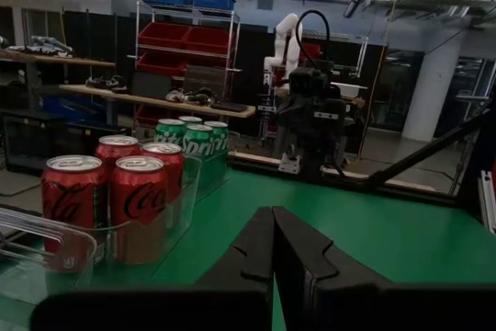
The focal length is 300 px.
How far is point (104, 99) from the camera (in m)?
3.18
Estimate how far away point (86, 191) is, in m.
0.31
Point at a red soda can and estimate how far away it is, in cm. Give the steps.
Pixel: (140, 176)
Opposite edges: (139, 156), (139, 263)
Size in pixels = 263 − 156 = 107 px
Real size ≈ 12.9 cm
Distance = focal length × real size ÷ size in pixels = 300 × 12.9 ÷ 107 = 36.2 cm
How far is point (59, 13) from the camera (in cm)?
387.9
